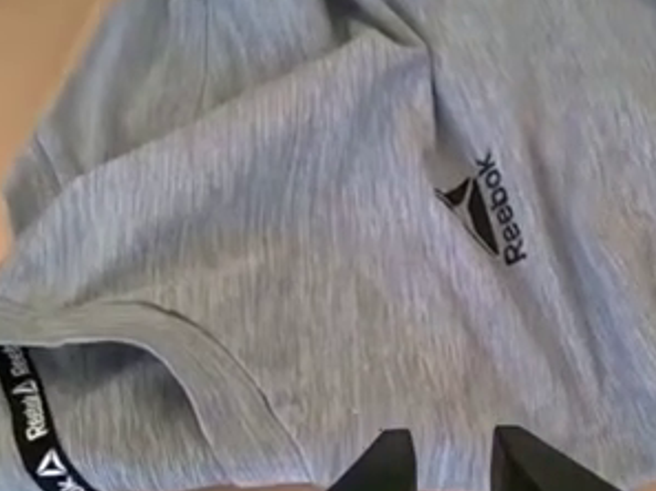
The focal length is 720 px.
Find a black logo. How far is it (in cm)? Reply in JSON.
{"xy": [478, 200], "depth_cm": 24.1}
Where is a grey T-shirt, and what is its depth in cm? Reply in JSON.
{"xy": [639, 204], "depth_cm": 23.8}
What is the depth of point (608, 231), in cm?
23.2
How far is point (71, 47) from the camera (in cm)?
26.4
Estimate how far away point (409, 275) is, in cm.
22.6
